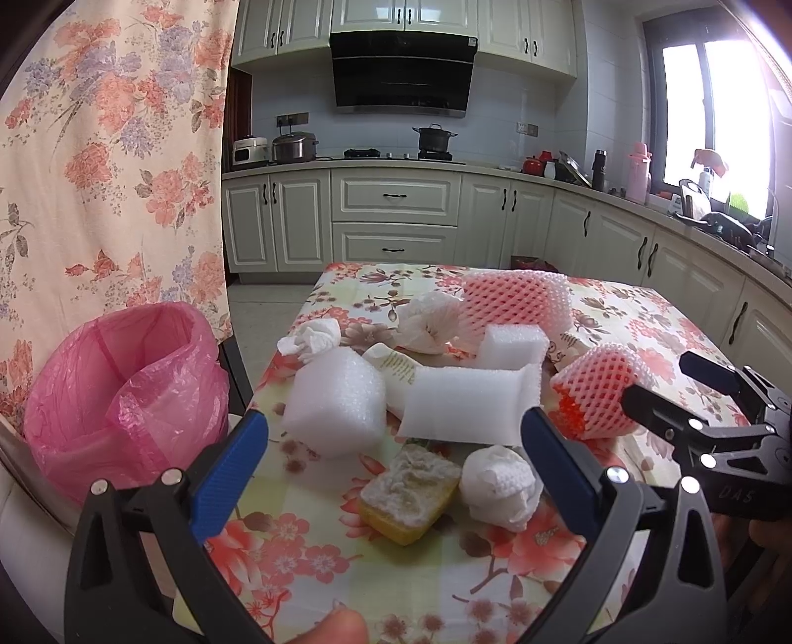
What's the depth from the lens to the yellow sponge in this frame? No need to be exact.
About 17 centimetres.
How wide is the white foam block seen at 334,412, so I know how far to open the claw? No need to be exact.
About 7 centimetres.
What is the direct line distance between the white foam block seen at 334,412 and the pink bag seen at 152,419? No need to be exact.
About 13 centimetres.
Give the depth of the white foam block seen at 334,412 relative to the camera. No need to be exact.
About 19 centimetres.
